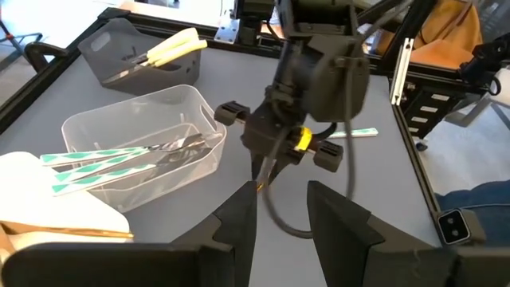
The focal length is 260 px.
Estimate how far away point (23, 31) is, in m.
2.002
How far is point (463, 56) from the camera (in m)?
1.044
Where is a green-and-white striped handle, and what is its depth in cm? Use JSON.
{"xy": [91, 182], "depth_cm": 28.8}
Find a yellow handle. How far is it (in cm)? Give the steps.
Pixel: (188, 35)
Edges: (146, 54), (196, 32)
Apparent size = sqrt((196 - 146)^2 + (54 - 32)^2) = 55 px
True size: about 10.8 cm
Depth = focal length * true size / apparent size = 260 * 10.8 / 55 = 51.1 cm
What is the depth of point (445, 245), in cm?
38.4
